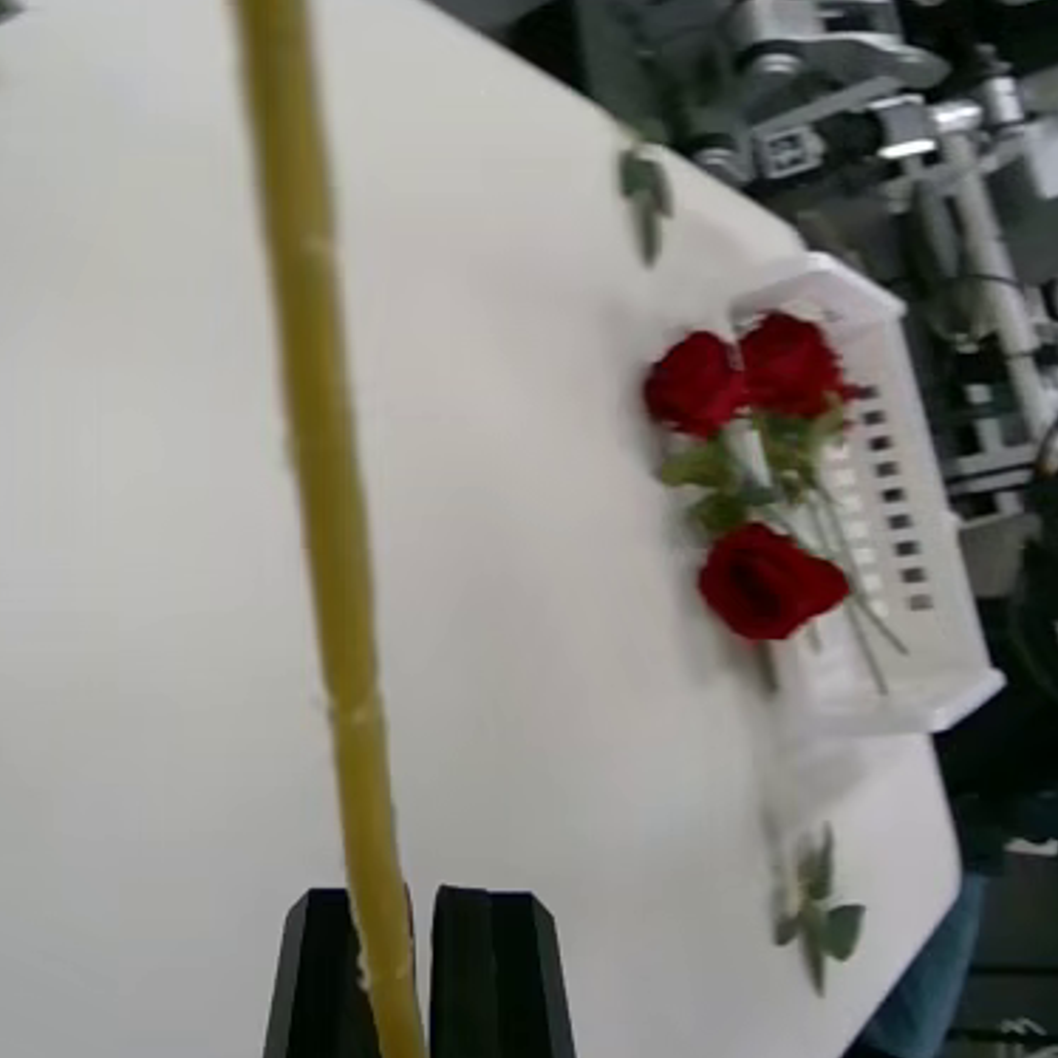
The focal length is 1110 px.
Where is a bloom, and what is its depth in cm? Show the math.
Location: (759, 584)
Edge pixels: (711, 555), (813, 615)
Span in pixels = sqrt((813 - 711)**2 + (615 - 555)**2) = 118 px
Physical span ~ 8.0 cm
Distance = focal length * physical span / span in pixels = 1110 * 8.0 / 118 = 75.3 cm
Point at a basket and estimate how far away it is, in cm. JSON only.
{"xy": [900, 541], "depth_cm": 102.4}
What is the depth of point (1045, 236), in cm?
299.0
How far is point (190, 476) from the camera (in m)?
0.444
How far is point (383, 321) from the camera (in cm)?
58.1
